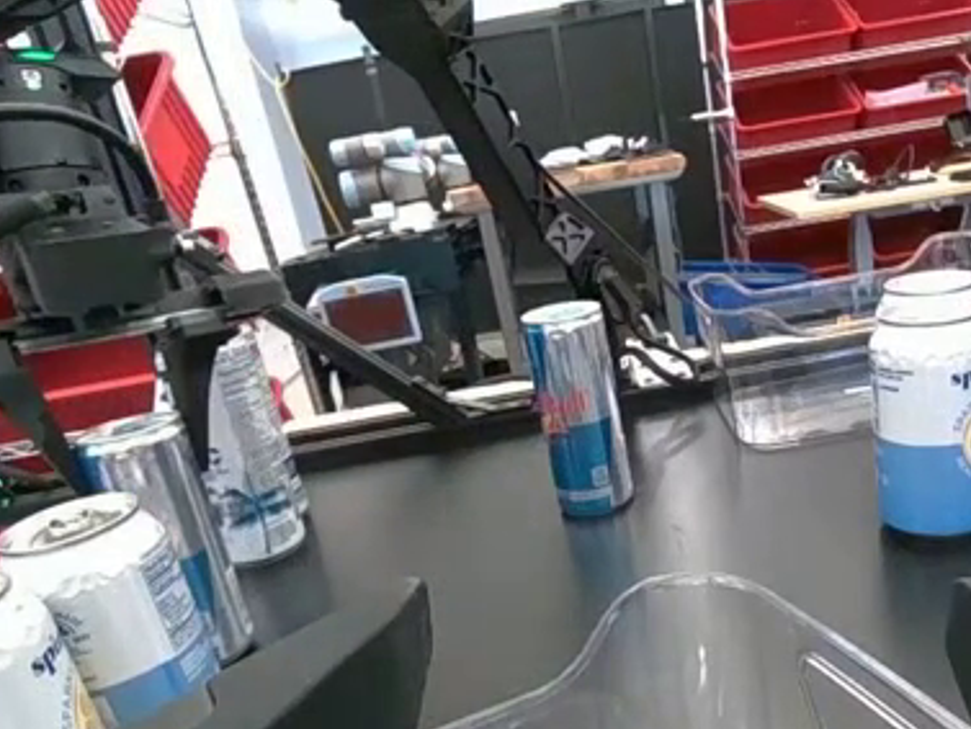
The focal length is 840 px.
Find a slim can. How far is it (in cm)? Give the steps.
Position in the image: (573, 369)
Edges: (562, 306), (597, 514)
Size in pixels = sqrt((597 - 562)^2 + (514 - 306)^2) = 211 px
Physical size: about 14.0 cm
Distance = focal length * physical size / size in pixels = 840 * 14.0 / 211 = 55.7 cm
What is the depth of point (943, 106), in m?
3.004
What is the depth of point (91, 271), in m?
0.375
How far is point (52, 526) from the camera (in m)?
0.350
